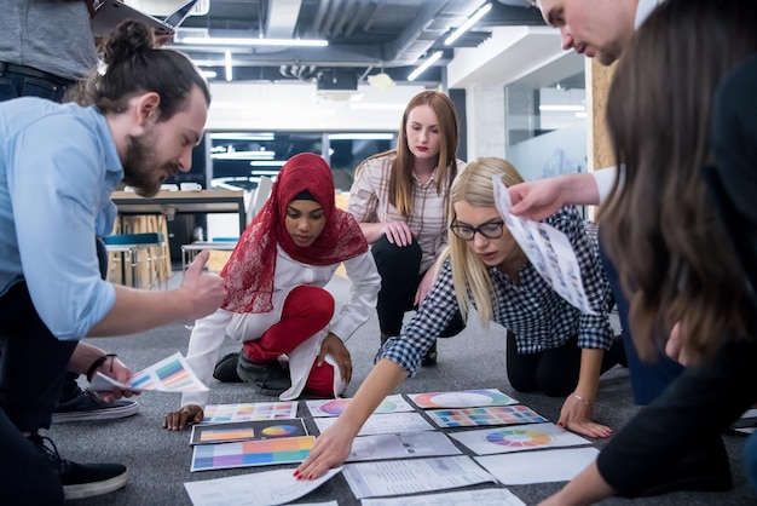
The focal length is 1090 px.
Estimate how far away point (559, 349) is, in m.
2.83
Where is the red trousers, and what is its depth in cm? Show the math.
Position in the image: (296, 332)
Edge pixels: (301, 286), (305, 391)
Apparent size = sqrt((305 - 301)^2 + (391 - 286)^2) = 105 px
True size: about 28.4 cm
Distance = focal length * true size / apparent size = 1090 * 28.4 / 105 = 294.8 cm
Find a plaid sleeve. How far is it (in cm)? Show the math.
Position in the image: (589, 277)
Edge pixels: (572, 206), (604, 349)
Apparent size = sqrt((604 - 572)^2 + (349 - 206)^2) = 147 px
True size: about 33.2 cm
Distance = focal length * true size / apparent size = 1090 * 33.2 / 147 = 246.2 cm
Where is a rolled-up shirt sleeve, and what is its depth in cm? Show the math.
Position in the image: (62, 225)
Edge pixels: (52, 121), (71, 339)
Apparent size = sqrt((71 - 52)^2 + (339 - 121)^2) = 219 px
True size: about 36.6 cm
Distance = focal length * true size / apparent size = 1090 * 36.6 / 219 = 182.2 cm
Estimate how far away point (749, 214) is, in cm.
144.0
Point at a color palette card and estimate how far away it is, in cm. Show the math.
Position in the image: (518, 438)
Edge pixels: (451, 437), (589, 441)
Apparent size = sqrt((589 - 451)^2 + (441 - 437)^2) = 138 px
True size: about 29.9 cm
Distance = focal length * true size / apparent size = 1090 * 29.9 / 138 = 236.2 cm
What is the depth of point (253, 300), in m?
2.82
